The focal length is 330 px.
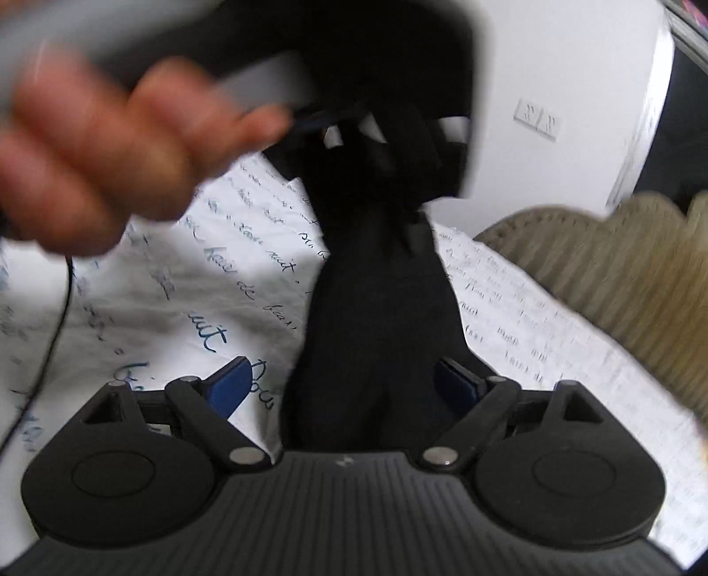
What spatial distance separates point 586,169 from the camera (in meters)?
0.948

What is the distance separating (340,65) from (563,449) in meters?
0.121

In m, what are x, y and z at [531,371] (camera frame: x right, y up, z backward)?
(0.233, -0.102, -0.356)

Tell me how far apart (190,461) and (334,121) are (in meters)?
0.118

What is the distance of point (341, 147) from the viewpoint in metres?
0.129

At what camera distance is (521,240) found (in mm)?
1055

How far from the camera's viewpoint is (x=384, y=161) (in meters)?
0.124

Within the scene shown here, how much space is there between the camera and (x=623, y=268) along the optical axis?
0.872 metres

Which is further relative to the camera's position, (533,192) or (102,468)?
(533,192)

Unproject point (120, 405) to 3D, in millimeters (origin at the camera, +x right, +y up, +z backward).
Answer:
(-59, -31, -69)

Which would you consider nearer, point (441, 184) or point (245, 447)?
point (245, 447)

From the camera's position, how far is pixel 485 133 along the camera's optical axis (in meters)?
1.089

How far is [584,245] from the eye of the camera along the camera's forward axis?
0.923 meters

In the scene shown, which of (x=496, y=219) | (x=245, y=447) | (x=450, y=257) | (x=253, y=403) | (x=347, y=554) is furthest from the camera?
(x=496, y=219)

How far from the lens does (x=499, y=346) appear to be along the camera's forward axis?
38.0cm

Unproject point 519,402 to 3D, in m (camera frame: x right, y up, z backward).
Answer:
(0.050, -0.032, -0.080)

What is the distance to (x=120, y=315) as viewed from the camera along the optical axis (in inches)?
7.26

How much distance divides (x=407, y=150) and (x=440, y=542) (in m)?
0.116

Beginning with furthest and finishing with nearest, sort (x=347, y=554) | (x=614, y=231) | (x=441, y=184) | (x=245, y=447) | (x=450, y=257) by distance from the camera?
(x=614, y=231)
(x=450, y=257)
(x=441, y=184)
(x=245, y=447)
(x=347, y=554)

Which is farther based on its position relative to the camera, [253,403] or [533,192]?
[533,192]

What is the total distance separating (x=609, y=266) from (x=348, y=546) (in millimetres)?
1289

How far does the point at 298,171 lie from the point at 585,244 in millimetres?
1164

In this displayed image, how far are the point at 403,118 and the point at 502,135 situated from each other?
4.074 ft
